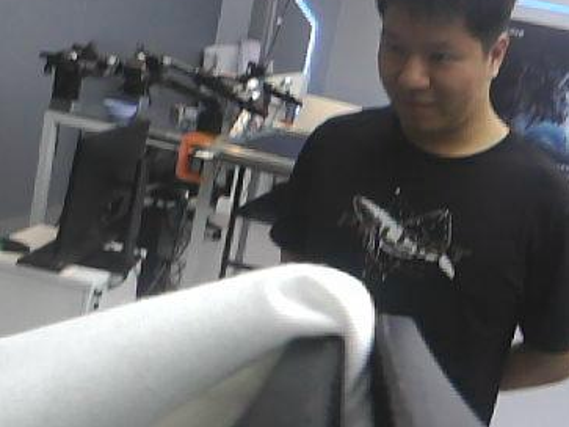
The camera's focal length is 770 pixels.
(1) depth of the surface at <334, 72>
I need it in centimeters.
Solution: 596.3 centimeters
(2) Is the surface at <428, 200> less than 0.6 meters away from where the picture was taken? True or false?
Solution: False
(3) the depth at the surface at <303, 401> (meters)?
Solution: 0.092 meters
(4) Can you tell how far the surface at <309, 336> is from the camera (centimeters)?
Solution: 11.1 centimeters
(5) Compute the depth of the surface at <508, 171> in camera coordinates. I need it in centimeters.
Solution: 107.3 centimeters
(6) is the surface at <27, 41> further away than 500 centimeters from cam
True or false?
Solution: False
